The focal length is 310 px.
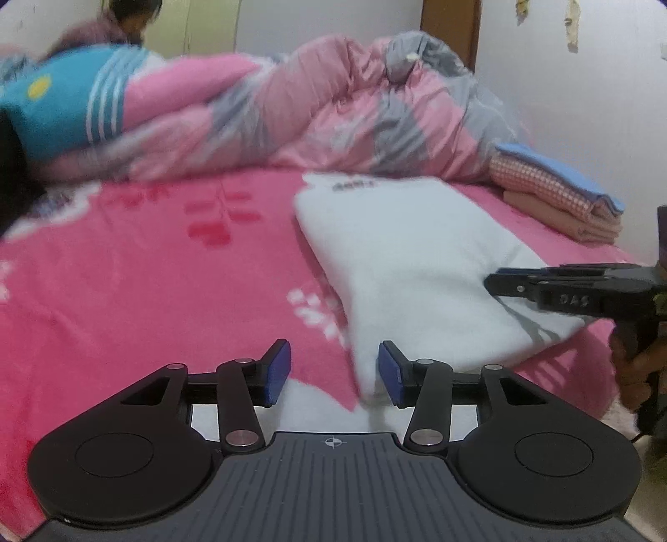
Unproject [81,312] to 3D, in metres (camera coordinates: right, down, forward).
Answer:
(-0.196, 0.029, 0.182)

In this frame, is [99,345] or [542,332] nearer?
[99,345]

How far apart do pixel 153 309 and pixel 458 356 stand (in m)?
0.21

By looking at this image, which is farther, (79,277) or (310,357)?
(79,277)

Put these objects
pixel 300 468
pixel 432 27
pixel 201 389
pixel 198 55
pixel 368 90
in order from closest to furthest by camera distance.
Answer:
pixel 300 468 → pixel 201 389 → pixel 368 90 → pixel 198 55 → pixel 432 27

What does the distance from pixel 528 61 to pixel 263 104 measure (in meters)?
1.79

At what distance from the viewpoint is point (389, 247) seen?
0.24m

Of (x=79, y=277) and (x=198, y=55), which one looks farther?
(x=198, y=55)

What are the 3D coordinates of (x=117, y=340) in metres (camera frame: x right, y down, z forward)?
(-0.144, 0.043, 0.169)

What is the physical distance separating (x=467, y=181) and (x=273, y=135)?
1.575 feet

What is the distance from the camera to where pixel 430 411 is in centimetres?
7.2

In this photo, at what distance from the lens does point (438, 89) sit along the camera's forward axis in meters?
0.65

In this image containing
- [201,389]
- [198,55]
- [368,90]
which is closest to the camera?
[201,389]

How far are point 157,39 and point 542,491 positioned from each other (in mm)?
2413

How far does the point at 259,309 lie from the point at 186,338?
0.06m

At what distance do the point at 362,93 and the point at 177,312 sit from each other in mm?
688

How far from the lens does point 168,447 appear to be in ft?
0.17

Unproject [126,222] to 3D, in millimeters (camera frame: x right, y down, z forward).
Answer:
(-269, -67, 338)

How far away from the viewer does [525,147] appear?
0.62 m

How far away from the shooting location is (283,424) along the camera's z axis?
140 mm

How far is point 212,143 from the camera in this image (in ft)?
1.62

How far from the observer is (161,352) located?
16.9 cm

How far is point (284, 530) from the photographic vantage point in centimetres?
3.7
